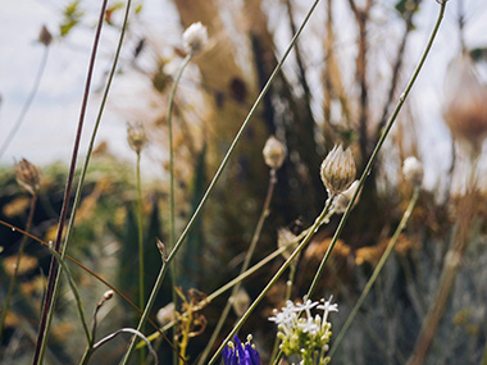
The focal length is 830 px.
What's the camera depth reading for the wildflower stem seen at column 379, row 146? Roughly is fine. 10in from the camera.
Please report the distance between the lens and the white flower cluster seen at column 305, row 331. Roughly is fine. Somewhere near 12in.
